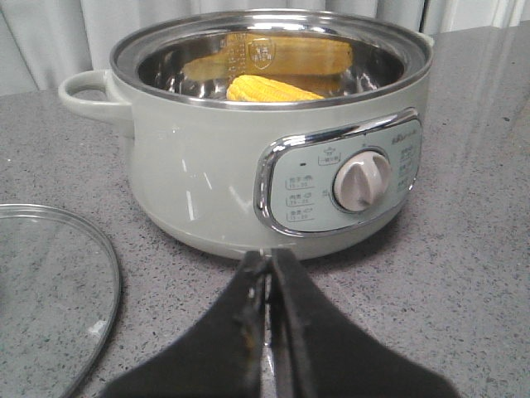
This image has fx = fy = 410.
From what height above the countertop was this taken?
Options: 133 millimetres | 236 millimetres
236 millimetres
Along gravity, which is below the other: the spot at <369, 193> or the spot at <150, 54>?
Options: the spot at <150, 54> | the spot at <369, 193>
the spot at <369, 193>
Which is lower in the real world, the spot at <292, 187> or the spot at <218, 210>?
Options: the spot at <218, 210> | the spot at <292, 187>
the spot at <218, 210>
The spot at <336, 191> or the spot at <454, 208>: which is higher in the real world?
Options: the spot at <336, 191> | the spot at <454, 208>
the spot at <336, 191>
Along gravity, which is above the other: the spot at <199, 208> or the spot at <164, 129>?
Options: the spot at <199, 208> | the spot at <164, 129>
the spot at <164, 129>
